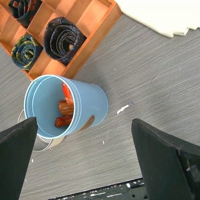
pixel (x=83, y=188) depth from viewpoint: 16.0 inches
camera range to the folded white cloth @ (x=172, y=17): 12.7 inches
pixel (x=111, y=90) observed depth: 15.1 inches
the light-blue cylinder @ (x=80, y=104) distance from viewpoint: 10.0 inches
pixel (x=55, y=143) z distance from camera: 16.1 inches
